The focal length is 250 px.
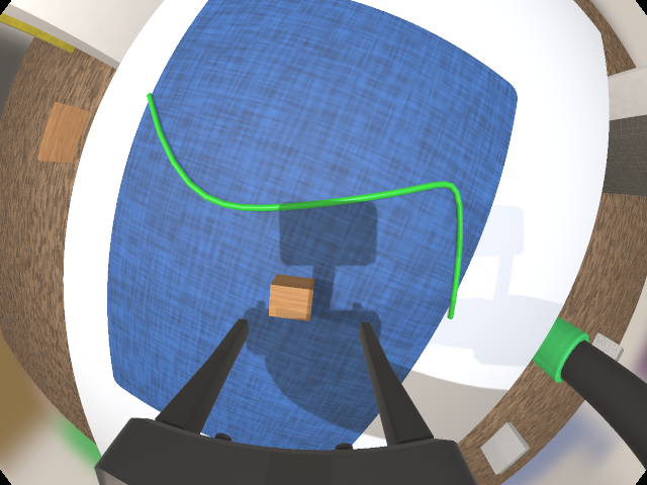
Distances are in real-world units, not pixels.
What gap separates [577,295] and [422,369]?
7.108 feet

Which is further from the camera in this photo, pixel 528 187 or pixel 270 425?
pixel 270 425

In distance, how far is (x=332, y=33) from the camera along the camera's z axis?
0.160 metres

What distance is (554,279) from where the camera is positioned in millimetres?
201

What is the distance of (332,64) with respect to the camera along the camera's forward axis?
0.543ft

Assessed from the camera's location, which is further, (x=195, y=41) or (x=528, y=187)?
(x=528, y=187)

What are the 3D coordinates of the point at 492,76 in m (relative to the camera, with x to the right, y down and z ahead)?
(0.168, -0.165, 0.163)

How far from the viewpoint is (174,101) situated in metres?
0.168

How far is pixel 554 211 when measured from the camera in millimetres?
187

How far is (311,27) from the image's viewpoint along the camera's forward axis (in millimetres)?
158

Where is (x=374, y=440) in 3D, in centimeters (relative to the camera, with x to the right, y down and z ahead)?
(6.4, 24.9, 23.5)

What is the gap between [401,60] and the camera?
0.538 ft

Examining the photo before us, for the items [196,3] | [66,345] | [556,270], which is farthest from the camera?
[66,345]

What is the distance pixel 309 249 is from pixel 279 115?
109 mm

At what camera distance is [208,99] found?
0.169 meters

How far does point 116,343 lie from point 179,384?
99mm

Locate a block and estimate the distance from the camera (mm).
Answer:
(291,297), 172 mm

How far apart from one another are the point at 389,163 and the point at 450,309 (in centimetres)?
14.0
